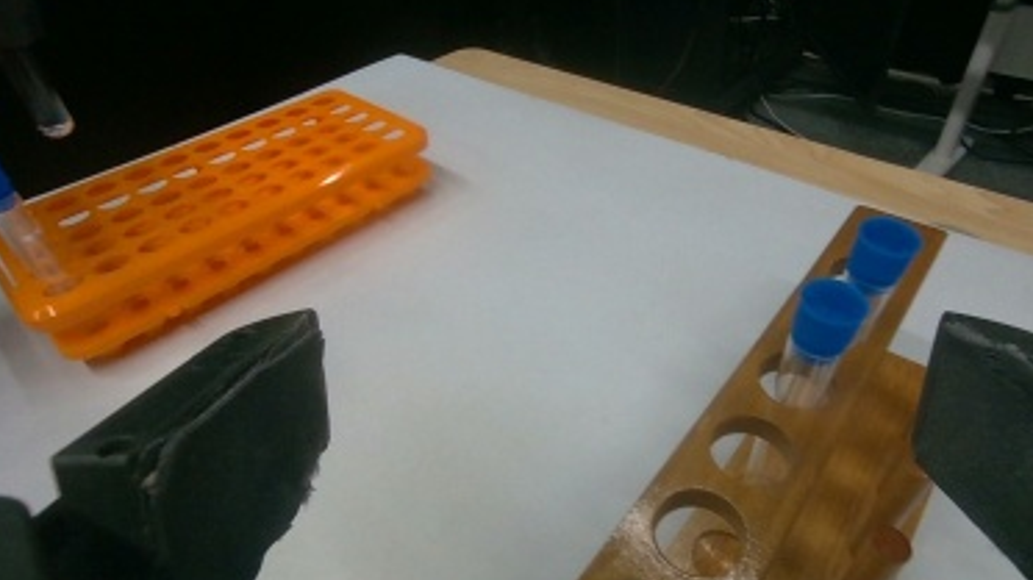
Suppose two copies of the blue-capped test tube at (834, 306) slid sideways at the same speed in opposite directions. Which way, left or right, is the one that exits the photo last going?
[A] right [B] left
B

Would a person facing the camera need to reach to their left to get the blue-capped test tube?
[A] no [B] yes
B

